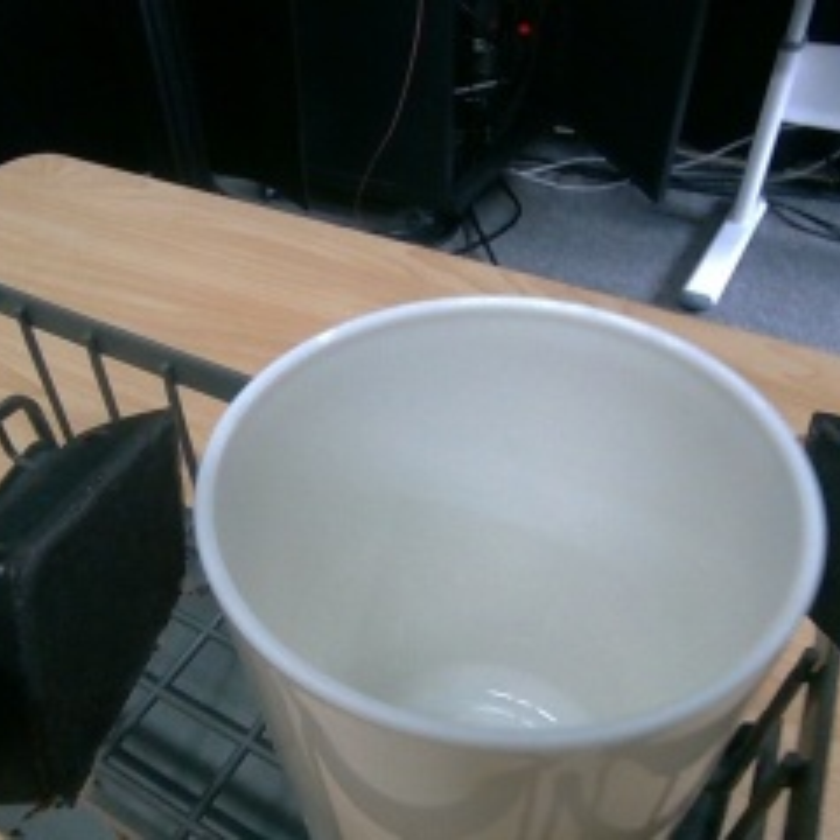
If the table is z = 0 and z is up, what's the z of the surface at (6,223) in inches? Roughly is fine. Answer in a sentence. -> The surface at (6,223) is 0 in above the table.
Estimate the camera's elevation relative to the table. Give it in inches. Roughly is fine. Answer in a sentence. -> The lens's height over the table is 8 in.
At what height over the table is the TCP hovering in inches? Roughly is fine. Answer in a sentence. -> The fingertips are 5 in off the table.
